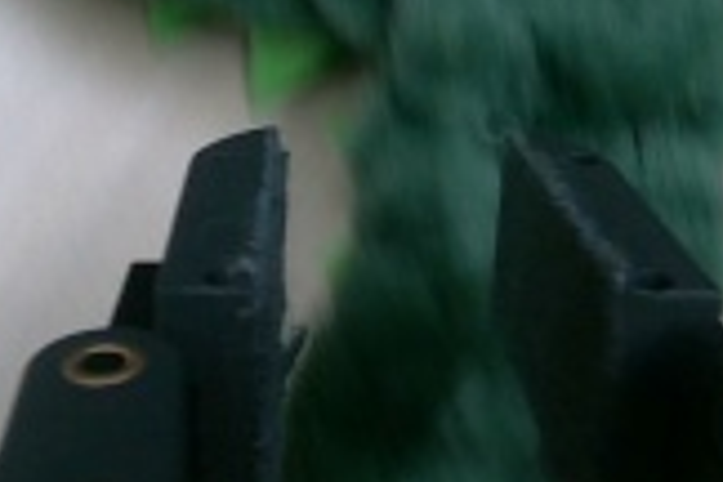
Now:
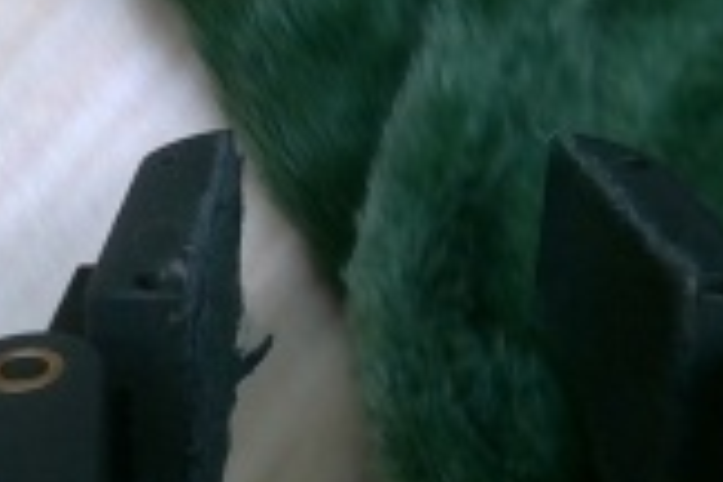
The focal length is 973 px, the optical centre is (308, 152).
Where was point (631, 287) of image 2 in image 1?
on the gripper
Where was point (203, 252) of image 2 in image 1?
on the gripper
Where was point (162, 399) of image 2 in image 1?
on the gripper
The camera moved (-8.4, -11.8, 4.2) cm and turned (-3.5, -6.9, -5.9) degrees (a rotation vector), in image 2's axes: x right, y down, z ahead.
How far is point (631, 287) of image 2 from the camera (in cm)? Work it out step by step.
In image 1: it moves with the camera, so can't triangulate
Depth: about 7.9 cm
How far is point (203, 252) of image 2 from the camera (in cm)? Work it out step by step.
In image 1: it moves with the camera, so can't triangulate
Depth: about 8.4 cm
